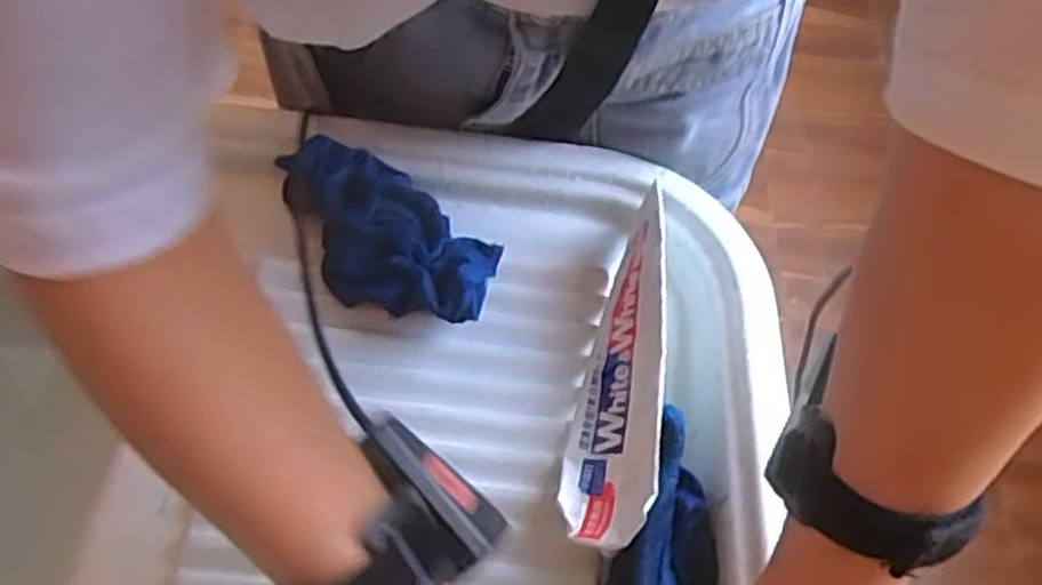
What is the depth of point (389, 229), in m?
0.42
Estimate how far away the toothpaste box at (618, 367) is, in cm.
42.8
